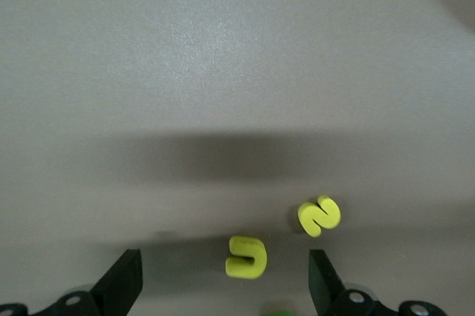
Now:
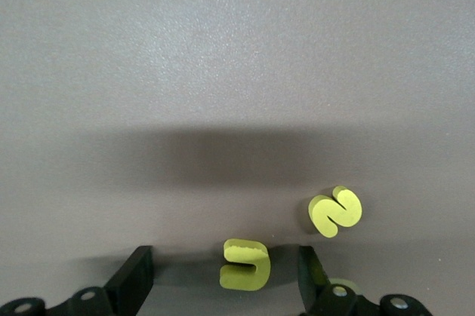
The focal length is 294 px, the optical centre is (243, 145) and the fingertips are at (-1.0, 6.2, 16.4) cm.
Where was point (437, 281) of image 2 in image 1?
[401, 274]
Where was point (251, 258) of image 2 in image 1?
[251, 252]
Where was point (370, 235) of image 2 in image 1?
[346, 235]
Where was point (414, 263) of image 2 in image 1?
[382, 259]
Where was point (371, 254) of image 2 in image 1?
[347, 250]
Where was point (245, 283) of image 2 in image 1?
[246, 273]
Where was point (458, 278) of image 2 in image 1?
[417, 271]
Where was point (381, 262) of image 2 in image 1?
[356, 258]
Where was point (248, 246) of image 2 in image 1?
[248, 242]
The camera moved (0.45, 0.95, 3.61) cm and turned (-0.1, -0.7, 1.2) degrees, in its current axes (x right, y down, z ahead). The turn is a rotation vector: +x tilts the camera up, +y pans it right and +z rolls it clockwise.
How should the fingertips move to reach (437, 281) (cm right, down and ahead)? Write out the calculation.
Match in image 1: (401, 274)
Lens distortion: small
With the camera's turn undone = (401, 274) rotated by (0.1, 0.7, -1.2) degrees = (408, 271)
Parallax in x = 408 − 437 = -29 px
Pixels from centre = 408 − 243 = 165 px
Depth = (focal length × move right − pixels from centre × move ahead) / parallax = (294 × 0.45 − 165 × 3.61) / (-29) = (132.3 − 595.65) / (-29) = -463.35 / (-29) = 16.0 cm
Right of the camera ≈ 10.7 cm
Down from the camera ≈ 7.5 cm
From the fingertips = (right, down, depth) − fingertips = (10.7, 7.5, 16.0) − (-1.0, 6.2, 16.4) = (11.7, 1.3, -0.4) cm
If I closed now, would that point be between the fingertips? no
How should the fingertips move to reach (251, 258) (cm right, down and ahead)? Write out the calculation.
Match in image 1: (251, 252)
Lens distortion: small
With the camera's turn undone = (251, 252) rotated by (0.1, 0.7, -1.2) degrees = (257, 251)
Parallax in y = 251 − 258 = -7 px, too small to triangulate
Depth ≈ 14.4 cm
Right of the camera = (x − centre x) × depth / focal length = (251 − 243) × 14.4 / 294 = 0.4 cm
Down from the camera = (y − centre y) × depth / focal length = (258 − 145) × 14.4 / 294 = 5.5 cm
From the fingertips = (right, down, depth) − fingertips = (0.4, 5.5, 14.4) − (-1.0, 6.2, 16.4) = (1.4, -0.7, -2.0) cm
If I closed now, would that point be between the fingertips? yes
